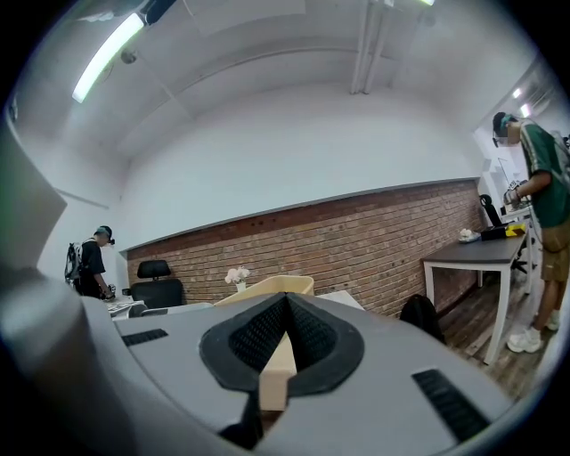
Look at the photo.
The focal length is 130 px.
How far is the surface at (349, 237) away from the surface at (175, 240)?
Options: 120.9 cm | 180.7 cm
180.7 cm
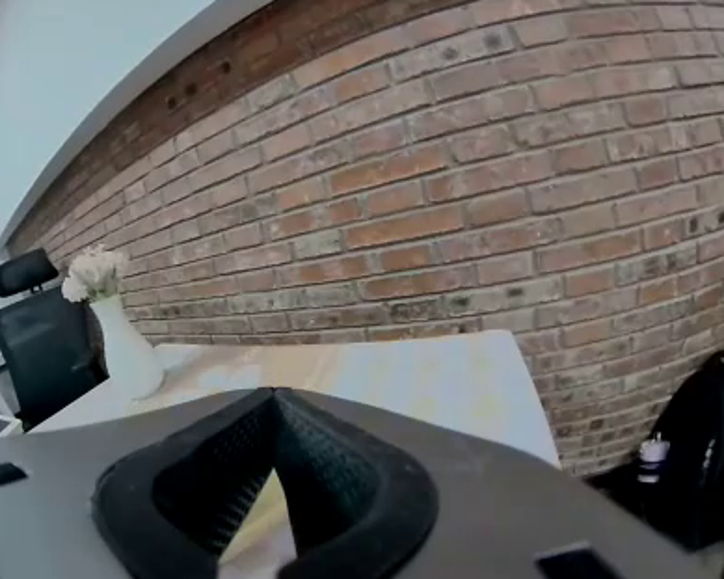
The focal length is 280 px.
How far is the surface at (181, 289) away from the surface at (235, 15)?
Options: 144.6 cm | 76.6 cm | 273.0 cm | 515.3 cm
76.6 cm
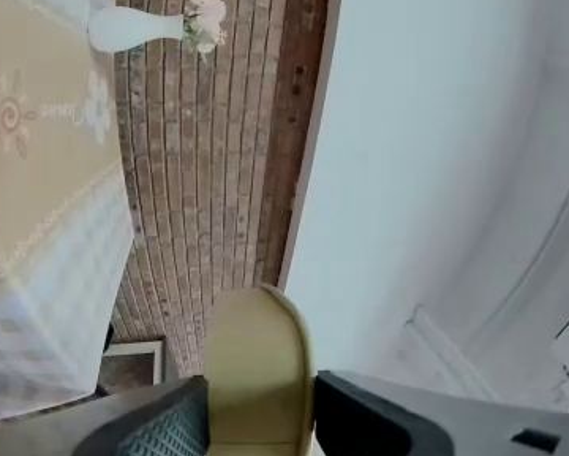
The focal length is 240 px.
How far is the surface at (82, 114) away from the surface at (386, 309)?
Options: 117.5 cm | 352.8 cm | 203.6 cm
203.6 cm
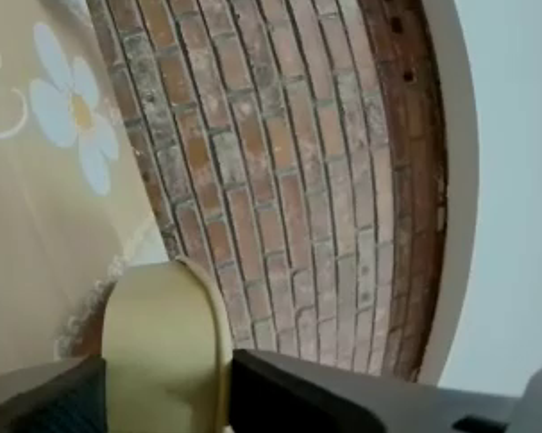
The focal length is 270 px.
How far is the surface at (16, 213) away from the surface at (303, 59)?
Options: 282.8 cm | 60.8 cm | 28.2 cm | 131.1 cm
60.8 cm
